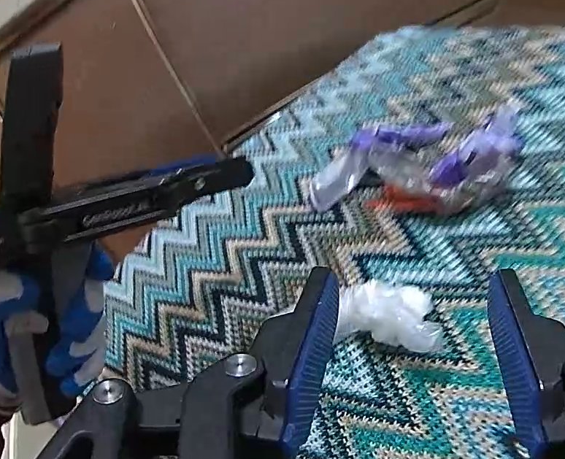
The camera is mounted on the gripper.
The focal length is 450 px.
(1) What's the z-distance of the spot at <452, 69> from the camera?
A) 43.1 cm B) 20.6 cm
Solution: A)
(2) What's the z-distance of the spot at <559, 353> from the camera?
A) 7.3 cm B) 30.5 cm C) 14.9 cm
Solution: A)
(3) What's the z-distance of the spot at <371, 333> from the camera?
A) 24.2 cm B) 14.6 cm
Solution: A)
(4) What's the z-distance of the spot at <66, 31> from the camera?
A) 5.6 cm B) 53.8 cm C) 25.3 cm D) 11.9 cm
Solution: B)
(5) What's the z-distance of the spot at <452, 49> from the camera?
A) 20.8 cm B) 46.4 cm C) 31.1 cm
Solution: B)
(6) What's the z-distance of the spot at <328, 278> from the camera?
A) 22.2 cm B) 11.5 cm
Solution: B)
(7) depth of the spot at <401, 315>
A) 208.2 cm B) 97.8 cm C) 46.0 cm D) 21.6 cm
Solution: D)
